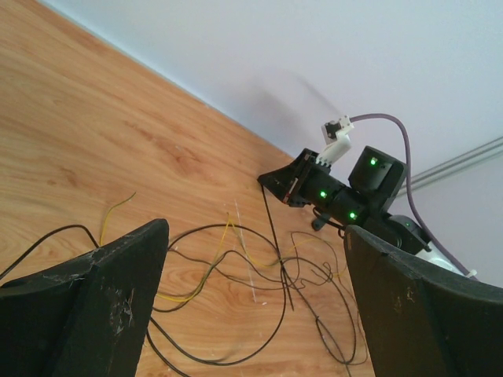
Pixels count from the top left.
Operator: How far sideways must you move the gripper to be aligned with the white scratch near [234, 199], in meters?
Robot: 0.041 m left
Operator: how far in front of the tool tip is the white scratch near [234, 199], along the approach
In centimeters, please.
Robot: 23.8 cm
